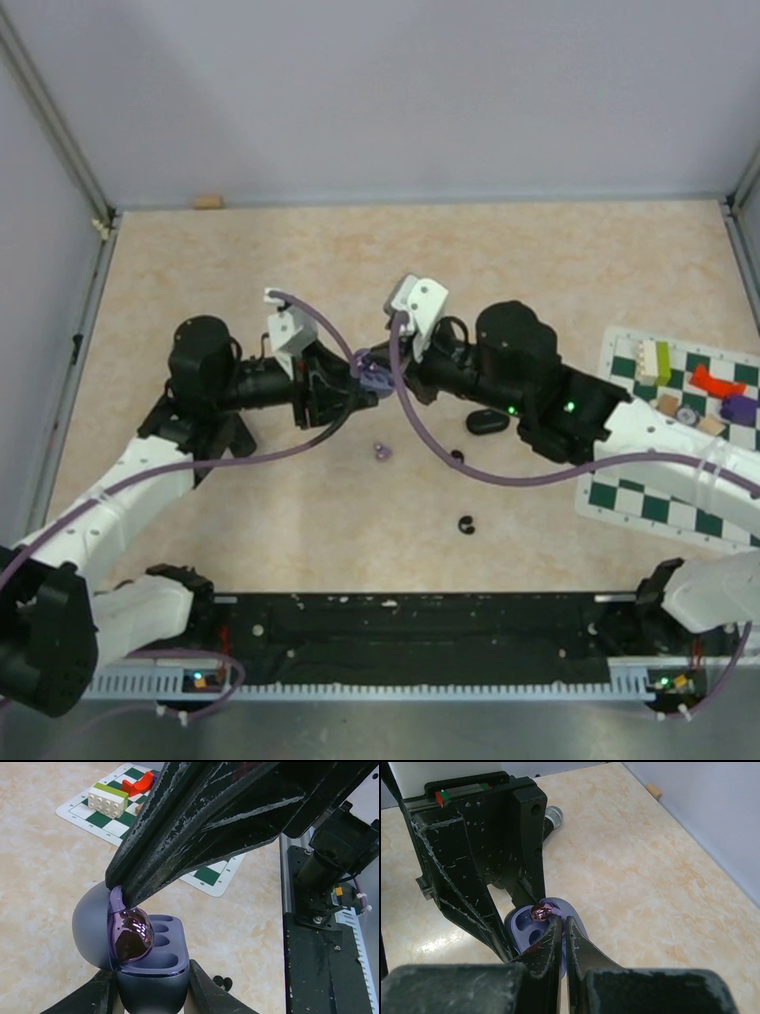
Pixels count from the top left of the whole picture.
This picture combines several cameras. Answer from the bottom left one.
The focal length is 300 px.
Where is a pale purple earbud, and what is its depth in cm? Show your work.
Location: (133, 934)
Edge pixels: (107, 926), (150, 922)
Apparent size = √((150 − 107)² + (926 − 922)²) = 43 px
Physical size ≈ 1.4 cm
Depth = focal length × physical size / apparent size = 300 × 1.4 / 43 = 9.8 cm
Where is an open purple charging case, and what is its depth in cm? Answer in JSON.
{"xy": [154, 1005], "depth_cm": 10.5}
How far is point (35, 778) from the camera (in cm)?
59.1
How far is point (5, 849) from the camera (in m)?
0.468
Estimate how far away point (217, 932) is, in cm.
44.3
